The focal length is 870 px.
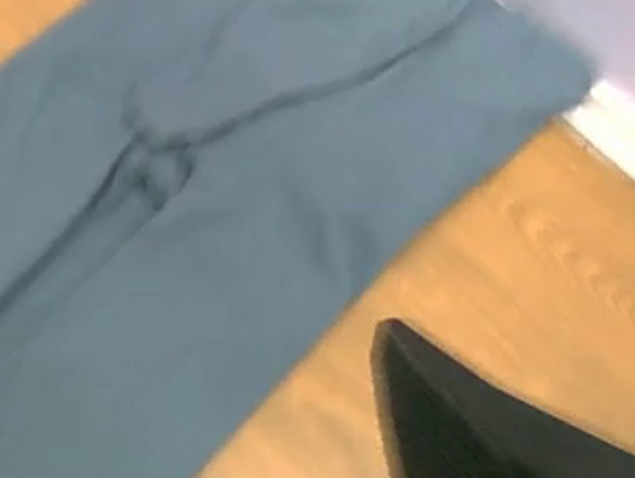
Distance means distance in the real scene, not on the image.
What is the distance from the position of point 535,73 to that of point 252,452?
285 mm

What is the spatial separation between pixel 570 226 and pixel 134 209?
0.253 meters

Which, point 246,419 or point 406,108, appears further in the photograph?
point 406,108

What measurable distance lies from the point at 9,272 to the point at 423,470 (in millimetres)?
376

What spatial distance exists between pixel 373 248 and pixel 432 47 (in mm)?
137

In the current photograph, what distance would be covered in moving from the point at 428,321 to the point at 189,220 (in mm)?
144

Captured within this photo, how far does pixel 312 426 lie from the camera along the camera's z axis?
46.4 centimetres

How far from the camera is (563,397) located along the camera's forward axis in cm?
49.5

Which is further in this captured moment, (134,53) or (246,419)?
(134,53)

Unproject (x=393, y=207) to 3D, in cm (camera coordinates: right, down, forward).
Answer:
(4.2, -1.8, 50.7)

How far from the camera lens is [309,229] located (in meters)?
0.494

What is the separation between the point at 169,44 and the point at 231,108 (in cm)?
5.5

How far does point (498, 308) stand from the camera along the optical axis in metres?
0.503

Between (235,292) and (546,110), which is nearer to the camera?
(235,292)

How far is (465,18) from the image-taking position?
55.2cm

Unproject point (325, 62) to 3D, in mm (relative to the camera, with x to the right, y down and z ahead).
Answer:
(4, -106, 525)

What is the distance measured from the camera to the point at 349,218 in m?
0.500

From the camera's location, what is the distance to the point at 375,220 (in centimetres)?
50.2

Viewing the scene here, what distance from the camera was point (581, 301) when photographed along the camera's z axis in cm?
51.4

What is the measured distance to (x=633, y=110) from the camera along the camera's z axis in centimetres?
55.0

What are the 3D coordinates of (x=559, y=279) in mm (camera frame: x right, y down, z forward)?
(136, 23, 515)
